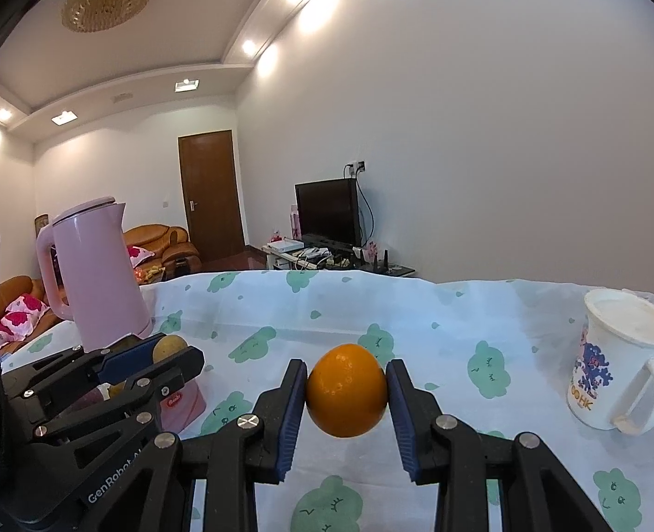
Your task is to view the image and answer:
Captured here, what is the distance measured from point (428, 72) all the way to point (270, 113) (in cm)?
215.4

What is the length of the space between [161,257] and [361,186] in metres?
2.72

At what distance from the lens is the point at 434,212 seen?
136.8cm

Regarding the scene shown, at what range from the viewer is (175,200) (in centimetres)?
378.1

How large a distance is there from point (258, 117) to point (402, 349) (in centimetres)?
358.6

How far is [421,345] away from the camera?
0.28m

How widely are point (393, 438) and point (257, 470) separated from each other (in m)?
0.16

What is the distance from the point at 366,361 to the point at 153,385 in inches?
4.04

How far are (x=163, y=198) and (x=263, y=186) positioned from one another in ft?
5.51

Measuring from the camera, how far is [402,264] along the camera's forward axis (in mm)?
1645

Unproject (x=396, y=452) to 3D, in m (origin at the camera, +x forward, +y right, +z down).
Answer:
(0.166, 0.049, 0.132)

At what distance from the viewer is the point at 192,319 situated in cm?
39.1

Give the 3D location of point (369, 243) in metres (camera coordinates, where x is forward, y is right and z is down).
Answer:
(1.744, 0.263, -0.142)

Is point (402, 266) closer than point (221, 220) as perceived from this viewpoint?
Yes

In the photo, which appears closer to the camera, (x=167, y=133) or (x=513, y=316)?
(x=513, y=316)

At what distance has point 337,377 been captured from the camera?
10.3 centimetres

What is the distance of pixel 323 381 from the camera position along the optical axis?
4.09 inches

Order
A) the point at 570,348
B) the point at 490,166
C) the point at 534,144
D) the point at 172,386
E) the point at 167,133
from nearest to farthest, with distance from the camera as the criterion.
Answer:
the point at 172,386
the point at 570,348
the point at 534,144
the point at 490,166
the point at 167,133

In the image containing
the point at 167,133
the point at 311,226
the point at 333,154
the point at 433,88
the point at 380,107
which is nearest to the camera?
the point at 433,88

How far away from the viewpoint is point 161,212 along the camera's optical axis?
3687mm

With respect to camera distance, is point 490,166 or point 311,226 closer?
point 490,166

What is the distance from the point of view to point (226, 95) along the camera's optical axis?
382.2 cm

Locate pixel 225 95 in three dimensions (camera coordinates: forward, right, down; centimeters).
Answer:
(381.0, -167.5, -279.2)
